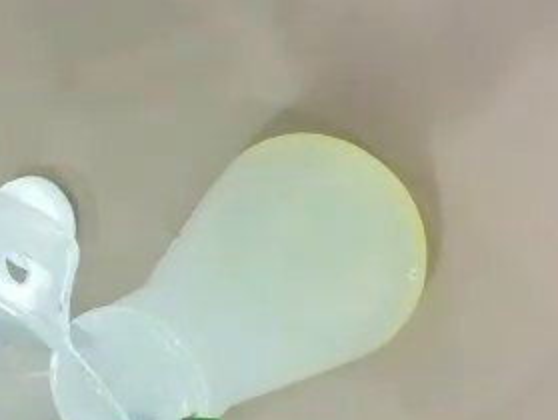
1. how far past point x=449, y=397 is point x=81, y=301, depth-wise
A rough figure will do.
About 70 mm.
2. What is the distance between the camera and point x=513, y=201? A rough figure will do.
About 299 mm.
3. Is the camera closer to point x=411, y=15 than to point x=101, y=293?
Yes.
